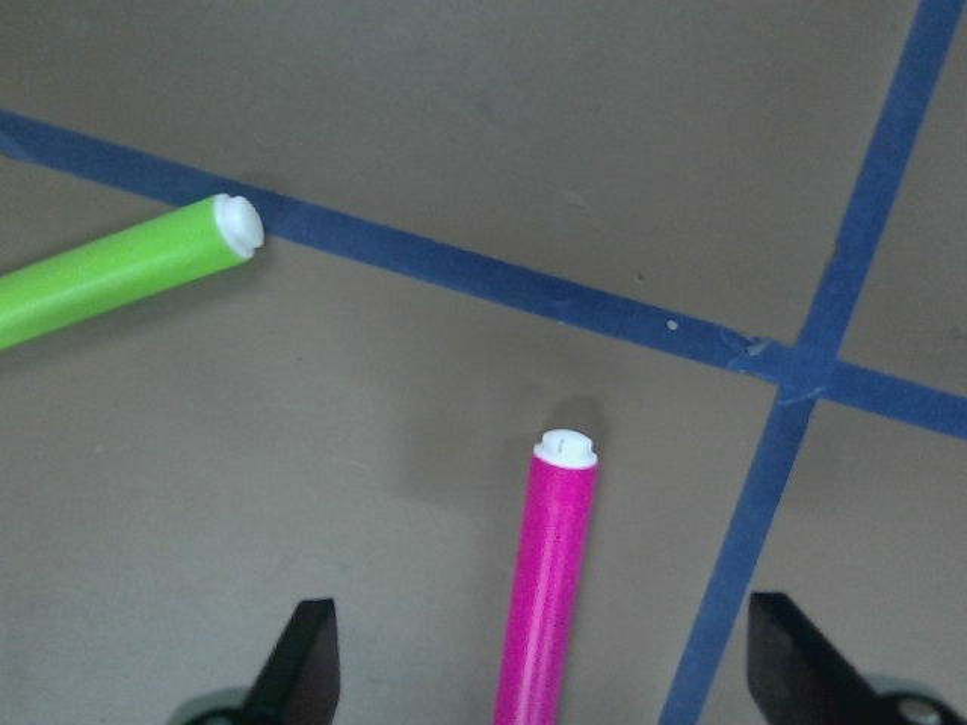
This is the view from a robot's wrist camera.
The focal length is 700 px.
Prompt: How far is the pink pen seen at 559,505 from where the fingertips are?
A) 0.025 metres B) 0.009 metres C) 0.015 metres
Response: A

